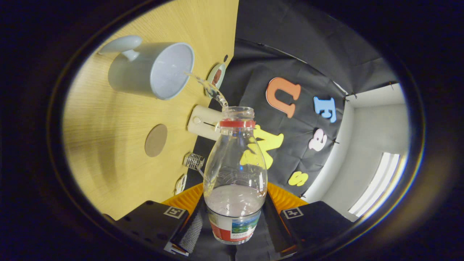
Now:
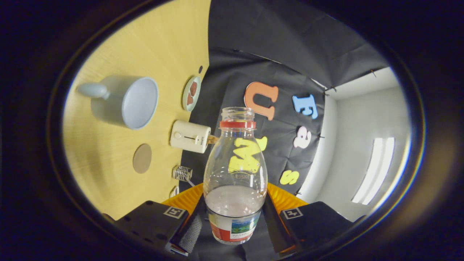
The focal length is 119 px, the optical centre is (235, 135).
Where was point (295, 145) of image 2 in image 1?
[310, 146]
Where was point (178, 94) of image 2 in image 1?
[202, 78]
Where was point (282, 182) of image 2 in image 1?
[290, 182]
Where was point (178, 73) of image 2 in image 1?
[205, 57]
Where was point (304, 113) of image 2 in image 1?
[323, 115]
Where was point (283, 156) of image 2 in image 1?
[296, 156]
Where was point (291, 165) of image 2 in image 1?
[303, 166]
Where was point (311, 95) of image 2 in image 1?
[332, 99]
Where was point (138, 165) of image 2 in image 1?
[150, 147]
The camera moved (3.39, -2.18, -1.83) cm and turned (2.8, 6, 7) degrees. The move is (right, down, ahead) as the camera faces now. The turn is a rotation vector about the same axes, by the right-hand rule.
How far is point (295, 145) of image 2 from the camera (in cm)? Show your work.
Same point in image 1: (310, 146)
Lens distortion: too large to triangulate
Depth: about 105.7 cm
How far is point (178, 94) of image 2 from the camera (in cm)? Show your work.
Same point in image 1: (202, 78)
Lens distortion: too large to triangulate
Depth: about 42.7 cm
